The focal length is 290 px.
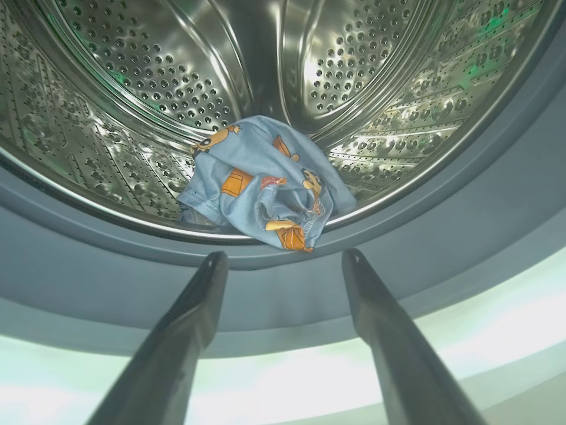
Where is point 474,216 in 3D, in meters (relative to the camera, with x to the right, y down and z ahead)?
(0.092, 0.002, 0.134)

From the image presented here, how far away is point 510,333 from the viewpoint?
0.514 feet

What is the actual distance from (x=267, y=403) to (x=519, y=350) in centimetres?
16.2

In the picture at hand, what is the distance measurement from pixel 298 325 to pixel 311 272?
0.116 feet

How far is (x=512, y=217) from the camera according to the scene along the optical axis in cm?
12.0

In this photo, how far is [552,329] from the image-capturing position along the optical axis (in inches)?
5.99

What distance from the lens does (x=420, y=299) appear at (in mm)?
137

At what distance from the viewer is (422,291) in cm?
13.8

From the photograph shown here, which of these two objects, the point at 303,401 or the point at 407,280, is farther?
the point at 303,401

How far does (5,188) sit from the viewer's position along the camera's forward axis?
143 mm

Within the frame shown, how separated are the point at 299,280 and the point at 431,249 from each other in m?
0.074

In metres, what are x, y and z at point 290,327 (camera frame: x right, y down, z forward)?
(0.004, 0.060, 0.151)

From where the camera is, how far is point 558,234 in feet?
0.348

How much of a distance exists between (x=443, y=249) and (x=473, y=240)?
14mm

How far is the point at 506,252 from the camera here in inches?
4.64

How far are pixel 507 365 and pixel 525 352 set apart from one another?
1.4cm

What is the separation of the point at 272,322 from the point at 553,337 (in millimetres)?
161

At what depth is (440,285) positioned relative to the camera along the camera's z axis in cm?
13.3

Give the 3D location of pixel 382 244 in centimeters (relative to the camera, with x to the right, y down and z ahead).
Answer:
(5.8, 1.8, 16.5)

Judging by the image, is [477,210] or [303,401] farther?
[303,401]
